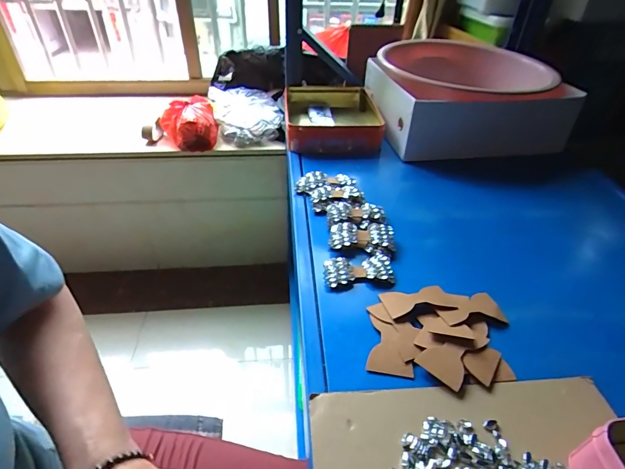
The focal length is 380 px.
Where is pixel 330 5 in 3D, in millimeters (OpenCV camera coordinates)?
(76, -960, 1598)

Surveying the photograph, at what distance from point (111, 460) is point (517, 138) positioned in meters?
0.846

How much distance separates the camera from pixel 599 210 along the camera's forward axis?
0.640 metres

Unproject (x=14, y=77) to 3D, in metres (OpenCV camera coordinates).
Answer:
(-1.138, -0.601, 1.455)

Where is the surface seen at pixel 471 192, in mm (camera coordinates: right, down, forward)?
(289, -77, 690)

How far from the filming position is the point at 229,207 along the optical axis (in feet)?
4.289

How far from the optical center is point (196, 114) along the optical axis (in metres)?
1.126

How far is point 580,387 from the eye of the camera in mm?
388

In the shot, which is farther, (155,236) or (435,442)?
(155,236)

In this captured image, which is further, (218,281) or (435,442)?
(218,281)

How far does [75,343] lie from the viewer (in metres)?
0.292

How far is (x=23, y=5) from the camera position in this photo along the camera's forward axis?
4.862 feet

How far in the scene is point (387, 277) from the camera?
19.48 inches

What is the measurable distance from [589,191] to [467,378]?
0.510 meters

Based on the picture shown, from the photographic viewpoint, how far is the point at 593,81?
42.70 inches

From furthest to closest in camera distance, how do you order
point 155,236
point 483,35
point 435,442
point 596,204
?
point 155,236, point 483,35, point 596,204, point 435,442

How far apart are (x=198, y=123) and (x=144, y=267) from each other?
62.8cm

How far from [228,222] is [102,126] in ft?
2.298

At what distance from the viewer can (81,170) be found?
1281 millimetres

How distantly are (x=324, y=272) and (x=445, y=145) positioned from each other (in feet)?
1.456

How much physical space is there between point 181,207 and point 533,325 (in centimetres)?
114.7

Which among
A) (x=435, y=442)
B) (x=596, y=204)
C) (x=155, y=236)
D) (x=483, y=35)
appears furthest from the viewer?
(x=155, y=236)

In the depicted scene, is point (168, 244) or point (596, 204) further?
point (168, 244)
